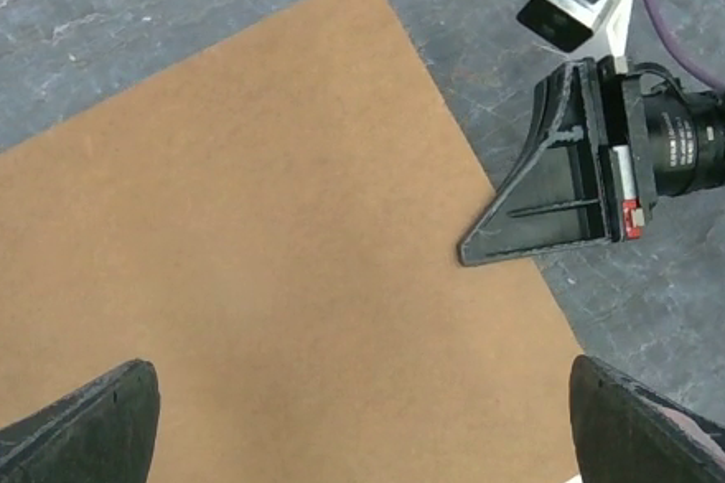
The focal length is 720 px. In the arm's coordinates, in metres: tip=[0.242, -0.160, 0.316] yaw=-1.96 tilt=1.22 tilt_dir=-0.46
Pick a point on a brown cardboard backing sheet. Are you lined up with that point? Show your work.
Brown cardboard backing sheet: pixel (211, 233)
Spot straight below the gripper: (283, 466)
Error right in the image ≈ -0.042 m
Error up in the image ≈ 0.117 m
Image right, in the arm's axes = (cos(yaw), sin(yaw)) = (cos(-1.96), sin(-1.96)) = (-0.379, -0.925)
Image up, in the arm's axes = (-sin(yaw), cos(yaw)) = (0.925, -0.379)
Move = error right × image right + error up × image up = -0.042 × (-0.379, -0.925) + 0.117 × (0.925, -0.379) = (0.124, -0.005) m
Target = tip + move = (0.242, -0.160) + (0.124, -0.005) = (0.366, -0.165) m
Distance to move = √(0.124² + (-0.005)²) = 0.124 m
Lined up (within 0.02 m)? 0.124 ≥ 0.02, so no
